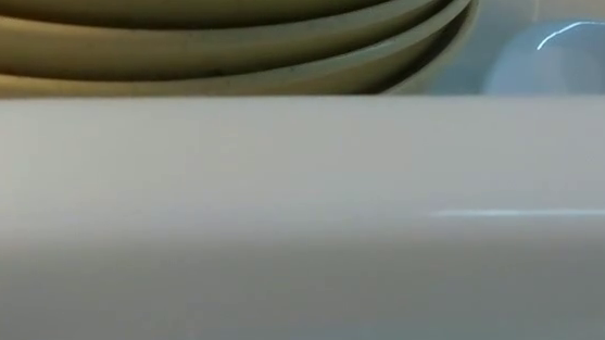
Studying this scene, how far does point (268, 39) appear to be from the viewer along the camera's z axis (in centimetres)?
22.3

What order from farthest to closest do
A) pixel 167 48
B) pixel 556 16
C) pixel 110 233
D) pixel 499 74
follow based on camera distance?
pixel 556 16
pixel 499 74
pixel 167 48
pixel 110 233

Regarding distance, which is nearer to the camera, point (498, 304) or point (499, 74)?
point (498, 304)

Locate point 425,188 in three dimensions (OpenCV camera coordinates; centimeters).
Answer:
(1.7, 0.3, 13.2)

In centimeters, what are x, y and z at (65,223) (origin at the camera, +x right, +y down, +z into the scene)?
(-3.1, 0.7, 12.9)

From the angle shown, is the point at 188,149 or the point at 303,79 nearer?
the point at 188,149

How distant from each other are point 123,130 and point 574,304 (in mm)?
69

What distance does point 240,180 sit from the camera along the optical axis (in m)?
0.133

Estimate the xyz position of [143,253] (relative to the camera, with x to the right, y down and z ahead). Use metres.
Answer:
(-0.021, 0.011, 0.130)

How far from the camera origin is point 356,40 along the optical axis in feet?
0.785

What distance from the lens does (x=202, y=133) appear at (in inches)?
5.50

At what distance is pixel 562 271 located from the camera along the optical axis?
0.133 m

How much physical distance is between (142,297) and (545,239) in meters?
0.055

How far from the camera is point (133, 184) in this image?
0.132m

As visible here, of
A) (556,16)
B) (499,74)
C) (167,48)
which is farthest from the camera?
(556,16)

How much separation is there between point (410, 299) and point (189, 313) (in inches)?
1.24

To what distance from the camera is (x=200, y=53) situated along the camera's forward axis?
0.726ft

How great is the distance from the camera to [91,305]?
5.36 inches

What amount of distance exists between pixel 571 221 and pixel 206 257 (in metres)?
0.049

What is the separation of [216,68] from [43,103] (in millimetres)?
85

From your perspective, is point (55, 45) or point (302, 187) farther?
point (55, 45)

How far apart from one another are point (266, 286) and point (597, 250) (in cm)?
4.5

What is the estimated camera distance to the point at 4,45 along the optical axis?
0.728 ft
